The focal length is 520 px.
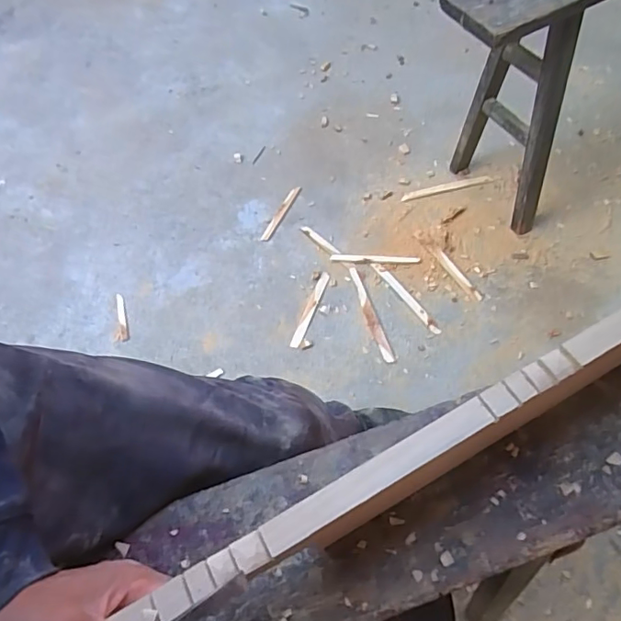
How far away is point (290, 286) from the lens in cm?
126.2

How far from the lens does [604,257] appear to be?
128.7 cm

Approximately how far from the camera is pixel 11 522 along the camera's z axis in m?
0.324

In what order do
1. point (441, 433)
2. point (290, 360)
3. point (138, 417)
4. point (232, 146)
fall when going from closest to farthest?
1. point (441, 433)
2. point (138, 417)
3. point (290, 360)
4. point (232, 146)

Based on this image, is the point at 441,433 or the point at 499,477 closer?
the point at 441,433

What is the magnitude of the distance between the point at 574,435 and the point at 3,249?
1.484 m

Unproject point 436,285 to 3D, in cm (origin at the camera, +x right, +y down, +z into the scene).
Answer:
(30.3, -6.1, 124.2)

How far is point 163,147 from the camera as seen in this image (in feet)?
5.234

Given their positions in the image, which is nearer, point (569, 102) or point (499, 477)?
point (499, 477)

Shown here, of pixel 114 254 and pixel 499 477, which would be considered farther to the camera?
pixel 114 254

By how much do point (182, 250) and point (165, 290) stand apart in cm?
13.0

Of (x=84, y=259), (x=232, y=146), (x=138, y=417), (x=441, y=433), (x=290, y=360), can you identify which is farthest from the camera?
(x=232, y=146)

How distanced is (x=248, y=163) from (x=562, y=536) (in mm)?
1302

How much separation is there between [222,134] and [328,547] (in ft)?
4.527

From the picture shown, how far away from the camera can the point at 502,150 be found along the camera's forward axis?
152.6 centimetres

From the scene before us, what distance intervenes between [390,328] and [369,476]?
0.876 metres

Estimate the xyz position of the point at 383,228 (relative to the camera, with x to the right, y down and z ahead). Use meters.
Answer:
(0.194, -0.218, 1.375)

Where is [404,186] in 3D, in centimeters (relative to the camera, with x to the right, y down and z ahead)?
(26.1, -34.3, 143.9)

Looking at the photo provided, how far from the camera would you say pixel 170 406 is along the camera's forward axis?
459 mm

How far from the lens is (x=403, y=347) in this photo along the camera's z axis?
45.20 inches

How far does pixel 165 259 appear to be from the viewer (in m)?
1.343

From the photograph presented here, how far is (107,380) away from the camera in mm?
446

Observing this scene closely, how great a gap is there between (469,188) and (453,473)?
1143 millimetres
